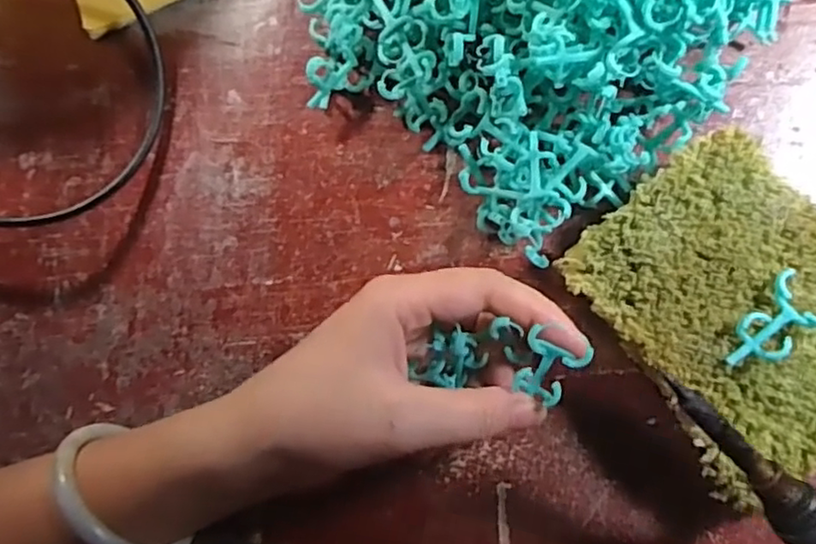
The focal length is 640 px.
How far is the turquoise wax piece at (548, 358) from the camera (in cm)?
25.2
